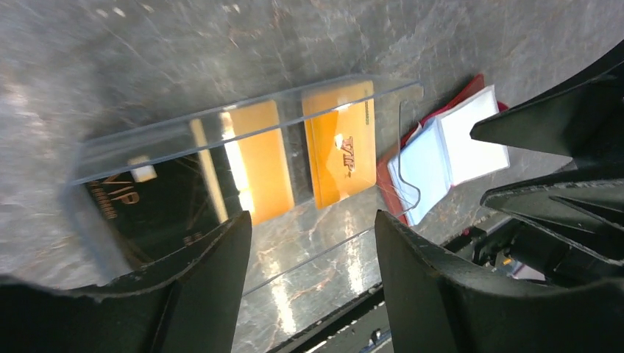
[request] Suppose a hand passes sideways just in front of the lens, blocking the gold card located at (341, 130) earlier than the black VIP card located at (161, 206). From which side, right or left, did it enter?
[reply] right
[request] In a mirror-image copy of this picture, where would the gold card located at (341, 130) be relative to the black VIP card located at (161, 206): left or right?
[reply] left
